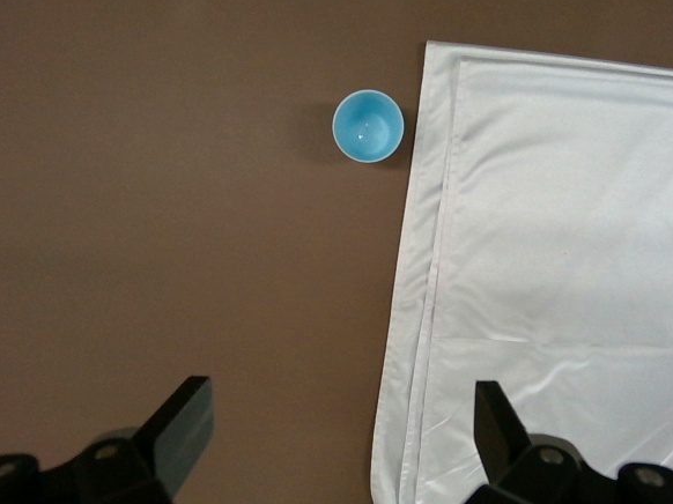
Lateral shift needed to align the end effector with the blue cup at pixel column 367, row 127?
0.3cm right.
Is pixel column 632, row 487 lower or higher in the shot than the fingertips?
Lower.
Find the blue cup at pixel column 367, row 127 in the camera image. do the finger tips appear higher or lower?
Lower.
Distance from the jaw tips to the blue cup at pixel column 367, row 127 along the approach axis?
41.1cm.
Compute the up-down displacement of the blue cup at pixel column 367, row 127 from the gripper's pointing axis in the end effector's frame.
15.7cm up.
